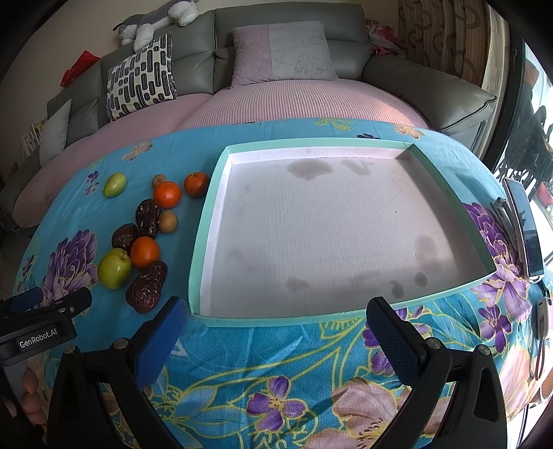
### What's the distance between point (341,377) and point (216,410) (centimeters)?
around 9.8 centimetres

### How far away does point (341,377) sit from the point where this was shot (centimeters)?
around 12.7 centimetres

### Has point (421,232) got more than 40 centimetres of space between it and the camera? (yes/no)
no

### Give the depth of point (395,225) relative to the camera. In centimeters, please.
around 20.7 centimetres

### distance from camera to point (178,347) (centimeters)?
around 14.8 centimetres

